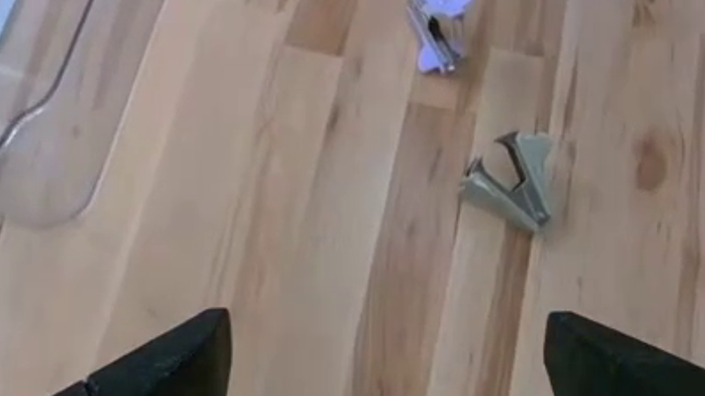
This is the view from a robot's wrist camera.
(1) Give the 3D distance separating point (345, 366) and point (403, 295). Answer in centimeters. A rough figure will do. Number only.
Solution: 5
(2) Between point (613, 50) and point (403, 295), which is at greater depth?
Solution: point (613, 50)
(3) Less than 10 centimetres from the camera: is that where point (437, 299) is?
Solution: nope
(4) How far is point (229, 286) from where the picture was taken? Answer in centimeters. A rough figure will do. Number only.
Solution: 32
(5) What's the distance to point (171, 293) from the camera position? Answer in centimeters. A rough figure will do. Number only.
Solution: 32
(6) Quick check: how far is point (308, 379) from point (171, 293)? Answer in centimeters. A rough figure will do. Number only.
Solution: 9
